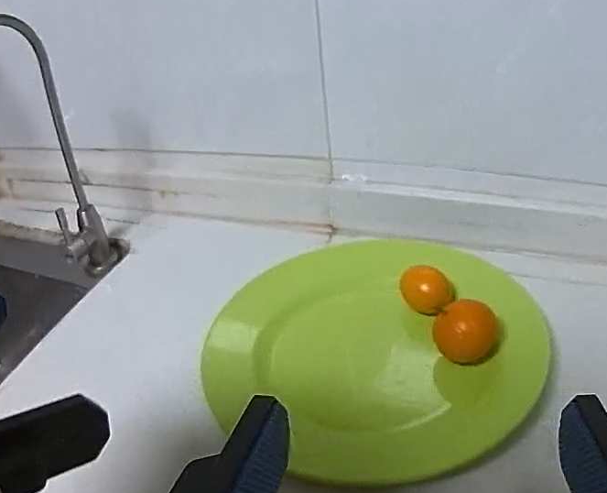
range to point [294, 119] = 476 mm
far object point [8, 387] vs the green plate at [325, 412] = point [8, 387]
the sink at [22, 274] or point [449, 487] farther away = the sink at [22, 274]
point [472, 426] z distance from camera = 283 mm
